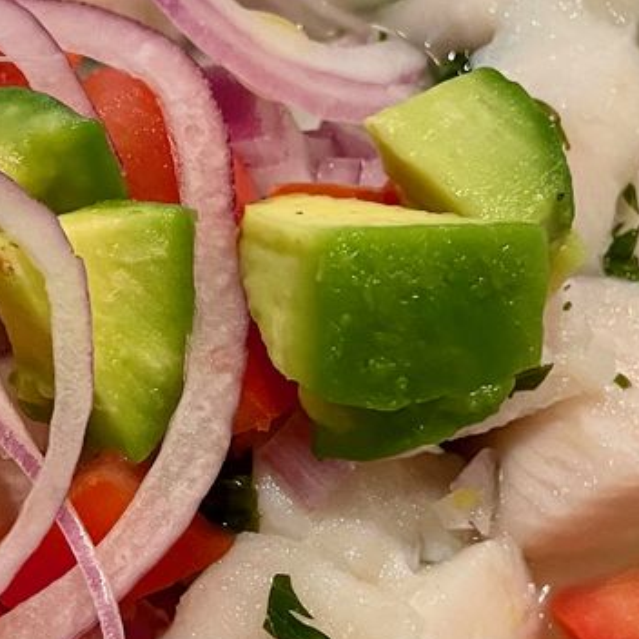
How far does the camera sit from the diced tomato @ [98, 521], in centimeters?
25.2 centimeters
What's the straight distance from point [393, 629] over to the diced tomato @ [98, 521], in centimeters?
3.0 centimeters
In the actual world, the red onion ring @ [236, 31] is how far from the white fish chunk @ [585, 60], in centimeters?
3.8 centimeters
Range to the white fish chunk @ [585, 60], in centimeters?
27.8 centimeters
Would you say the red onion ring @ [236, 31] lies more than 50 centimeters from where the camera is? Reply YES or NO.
NO
